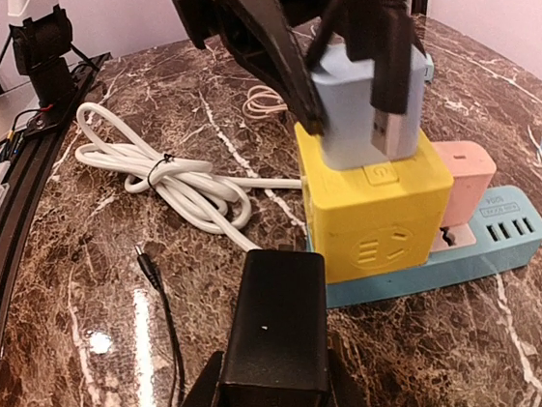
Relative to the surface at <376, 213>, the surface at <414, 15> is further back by 48.8 centimeters.
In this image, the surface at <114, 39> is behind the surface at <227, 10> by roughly 45.7 centimeters.
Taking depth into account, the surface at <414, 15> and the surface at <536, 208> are 58.8 centimeters apart.
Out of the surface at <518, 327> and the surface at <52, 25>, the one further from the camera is the surface at <52, 25>.
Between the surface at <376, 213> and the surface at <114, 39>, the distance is 68.4 centimeters.
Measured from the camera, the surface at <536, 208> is 21.6 centimeters away.
